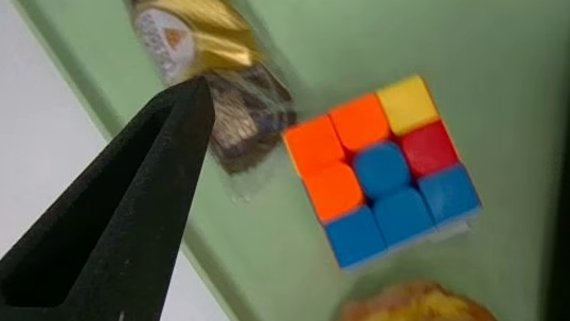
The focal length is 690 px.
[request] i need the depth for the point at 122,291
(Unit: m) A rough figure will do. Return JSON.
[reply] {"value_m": 0.09}
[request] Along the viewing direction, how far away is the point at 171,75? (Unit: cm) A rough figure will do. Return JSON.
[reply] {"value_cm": 29}
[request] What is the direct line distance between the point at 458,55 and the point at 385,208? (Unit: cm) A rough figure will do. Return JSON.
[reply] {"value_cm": 10}
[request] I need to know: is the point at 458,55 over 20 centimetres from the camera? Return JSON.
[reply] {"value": true}
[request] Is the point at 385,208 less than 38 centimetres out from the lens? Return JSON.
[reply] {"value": true}
